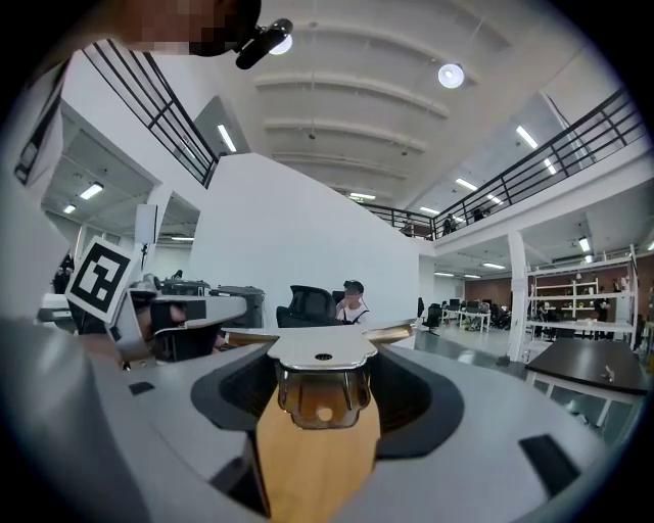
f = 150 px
**Question:** Compare the surface at (x=220, y=232) with the surface at (x=239, y=137): which one is closer to the camera?
**Answer:** the surface at (x=220, y=232)

**Question:** what depth is the surface at (x=333, y=169) at
**Answer:** 17.1 ft

**Question:** Please report the distance between the lens and the surface at (x=260, y=304).
**Answer:** 5.6 ft

**Question:** What is the Euclidean distance between the surface at (x=213, y=232) and the surface at (x=286, y=195)?
**Answer:** 4.5 ft

